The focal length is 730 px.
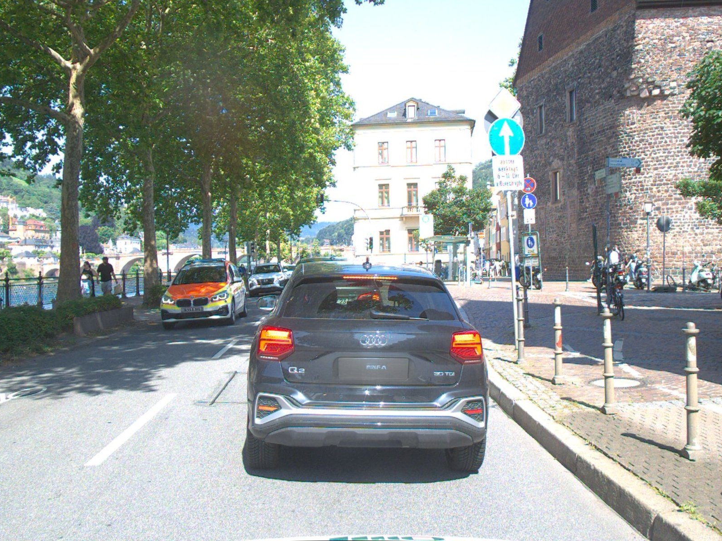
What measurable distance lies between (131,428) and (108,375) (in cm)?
408

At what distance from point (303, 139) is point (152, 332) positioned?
18438 mm

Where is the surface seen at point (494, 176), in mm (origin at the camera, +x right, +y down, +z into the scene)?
(1979, -1334, 10823)

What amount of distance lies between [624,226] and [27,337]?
113ft

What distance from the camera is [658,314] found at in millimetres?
17726

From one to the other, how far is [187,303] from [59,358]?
541 centimetres

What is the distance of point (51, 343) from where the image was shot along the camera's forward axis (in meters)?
14.5

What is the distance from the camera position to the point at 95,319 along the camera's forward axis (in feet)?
57.6

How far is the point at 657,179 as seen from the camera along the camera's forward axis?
1545 inches

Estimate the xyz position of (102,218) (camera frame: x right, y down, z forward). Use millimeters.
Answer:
(-14263, -2740, 39870)

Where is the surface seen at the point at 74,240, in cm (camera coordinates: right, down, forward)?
(-735, -74, 1858)

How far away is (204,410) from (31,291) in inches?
735

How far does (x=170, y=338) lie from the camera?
15802mm

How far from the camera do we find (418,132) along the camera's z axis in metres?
68.7

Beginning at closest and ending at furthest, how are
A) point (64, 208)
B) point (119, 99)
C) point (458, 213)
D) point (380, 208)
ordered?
point (64, 208), point (119, 99), point (458, 213), point (380, 208)

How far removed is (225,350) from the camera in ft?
40.9

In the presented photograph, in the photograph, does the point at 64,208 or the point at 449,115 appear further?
the point at 449,115

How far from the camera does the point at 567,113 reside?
47.0 metres

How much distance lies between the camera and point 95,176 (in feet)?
106

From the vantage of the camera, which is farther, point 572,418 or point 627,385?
point 627,385

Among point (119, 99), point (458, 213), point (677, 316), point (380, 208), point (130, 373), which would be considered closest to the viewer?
point (130, 373)

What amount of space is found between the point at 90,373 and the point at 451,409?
24.4 ft

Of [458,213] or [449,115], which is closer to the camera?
[458,213]
